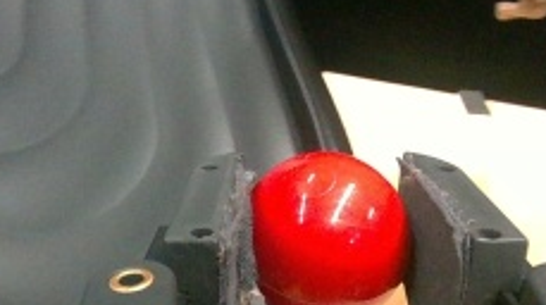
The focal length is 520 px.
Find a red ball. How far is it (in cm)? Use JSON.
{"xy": [325, 237], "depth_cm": 9.2}
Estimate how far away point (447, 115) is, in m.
0.443
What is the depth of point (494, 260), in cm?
7.5
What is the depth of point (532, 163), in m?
0.383
